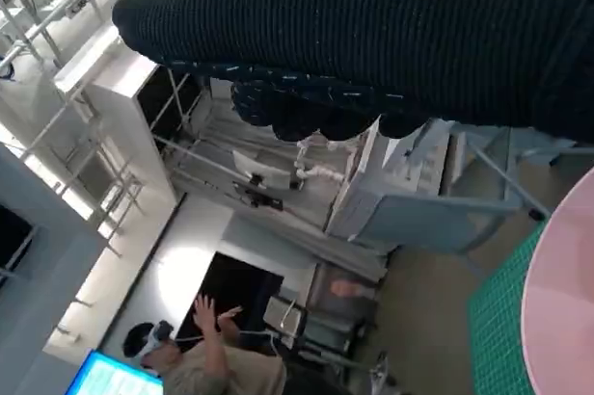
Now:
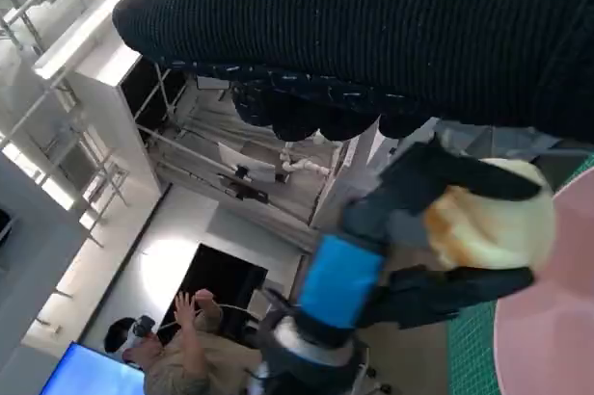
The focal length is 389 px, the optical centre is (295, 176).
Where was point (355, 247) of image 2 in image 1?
moved
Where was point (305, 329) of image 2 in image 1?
moved
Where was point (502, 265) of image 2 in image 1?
moved
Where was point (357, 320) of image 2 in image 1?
moved
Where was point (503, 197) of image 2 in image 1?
moved
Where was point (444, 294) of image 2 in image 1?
moved
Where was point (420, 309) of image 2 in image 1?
moved
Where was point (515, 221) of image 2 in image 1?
moved
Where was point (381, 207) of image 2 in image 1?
moved
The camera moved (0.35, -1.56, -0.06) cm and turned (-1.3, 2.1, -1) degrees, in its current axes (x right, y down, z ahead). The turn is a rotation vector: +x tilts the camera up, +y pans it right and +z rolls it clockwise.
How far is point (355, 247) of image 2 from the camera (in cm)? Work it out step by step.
In image 1: it moved, so can't triangulate
Depth ≈ 18.4 cm
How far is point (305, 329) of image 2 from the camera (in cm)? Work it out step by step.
In image 1: it moved, so can't triangulate
Depth ≈ 20.2 cm
